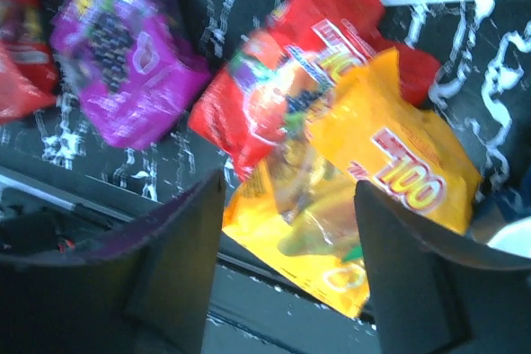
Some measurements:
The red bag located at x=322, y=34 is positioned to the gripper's right.
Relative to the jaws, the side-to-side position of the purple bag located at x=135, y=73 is 5.7 inches left.
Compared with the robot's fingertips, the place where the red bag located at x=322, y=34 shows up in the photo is higher.
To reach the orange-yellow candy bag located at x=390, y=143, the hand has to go right.
